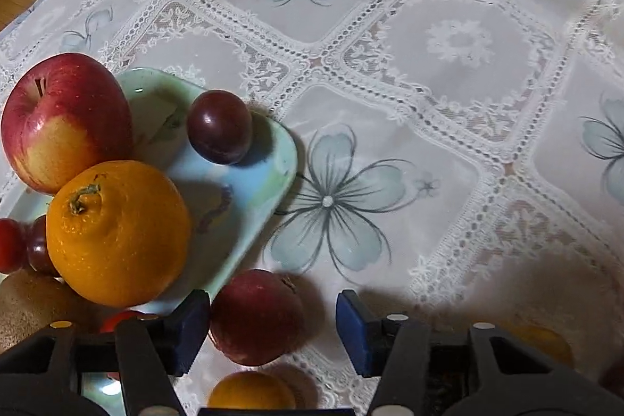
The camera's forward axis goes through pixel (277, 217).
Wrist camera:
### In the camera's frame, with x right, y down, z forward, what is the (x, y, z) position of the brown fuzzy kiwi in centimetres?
[-11.5, 4.3, 15.5]

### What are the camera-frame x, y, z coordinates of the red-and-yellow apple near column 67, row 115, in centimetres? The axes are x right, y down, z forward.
[-9.6, -4.2, 16.0]

